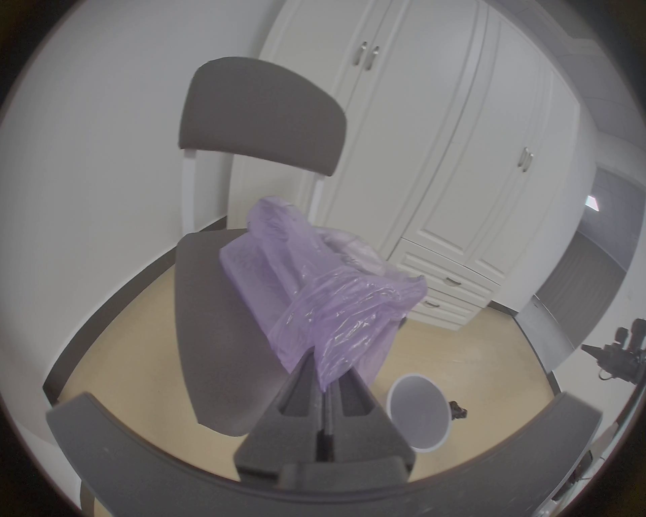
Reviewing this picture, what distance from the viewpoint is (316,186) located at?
18.85 inches

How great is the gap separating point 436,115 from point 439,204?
34.6 cm

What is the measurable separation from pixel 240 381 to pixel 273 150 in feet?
1.314

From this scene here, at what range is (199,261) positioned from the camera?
26.2 cm

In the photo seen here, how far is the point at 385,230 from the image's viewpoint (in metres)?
0.714

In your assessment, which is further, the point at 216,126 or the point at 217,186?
the point at 217,186

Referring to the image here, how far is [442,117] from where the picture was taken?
17.40 inches

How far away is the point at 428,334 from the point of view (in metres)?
0.909

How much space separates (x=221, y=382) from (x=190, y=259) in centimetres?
21.8

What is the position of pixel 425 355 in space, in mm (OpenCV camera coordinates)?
(550, 510, 771)

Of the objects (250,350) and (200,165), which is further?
(200,165)

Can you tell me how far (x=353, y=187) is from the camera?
64.3cm

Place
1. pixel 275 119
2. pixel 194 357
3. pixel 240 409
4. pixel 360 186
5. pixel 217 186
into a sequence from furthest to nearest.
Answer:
1. pixel 217 186
2. pixel 360 186
3. pixel 275 119
4. pixel 194 357
5. pixel 240 409

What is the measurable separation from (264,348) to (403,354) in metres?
0.812

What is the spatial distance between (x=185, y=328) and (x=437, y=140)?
854 mm

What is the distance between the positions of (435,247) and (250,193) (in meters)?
0.869

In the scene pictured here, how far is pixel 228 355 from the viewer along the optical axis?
0.161 metres

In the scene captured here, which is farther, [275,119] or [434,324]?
[434,324]

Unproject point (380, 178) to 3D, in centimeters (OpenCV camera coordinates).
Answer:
(21.9, -30.6, 60.9)

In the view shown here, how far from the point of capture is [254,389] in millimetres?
142

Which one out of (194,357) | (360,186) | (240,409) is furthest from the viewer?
(360,186)

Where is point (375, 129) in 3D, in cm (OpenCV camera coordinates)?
(19.1, -46.3, 51.8)

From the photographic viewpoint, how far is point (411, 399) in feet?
1.459
